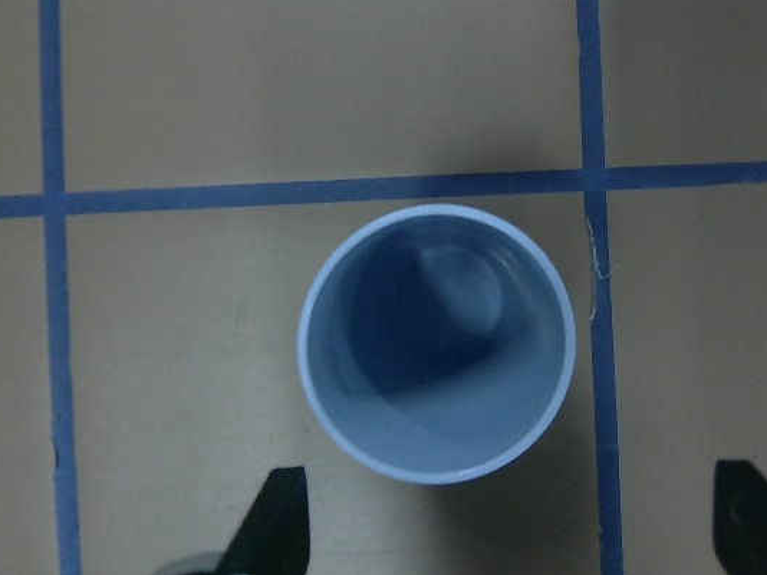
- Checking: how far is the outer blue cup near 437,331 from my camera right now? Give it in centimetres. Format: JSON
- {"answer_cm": 29}
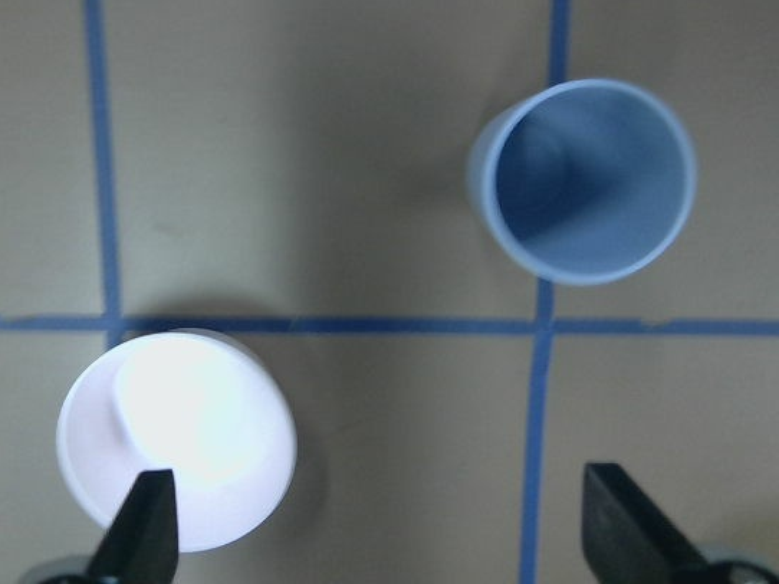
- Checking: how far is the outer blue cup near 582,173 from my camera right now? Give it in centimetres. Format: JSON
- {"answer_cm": 34}
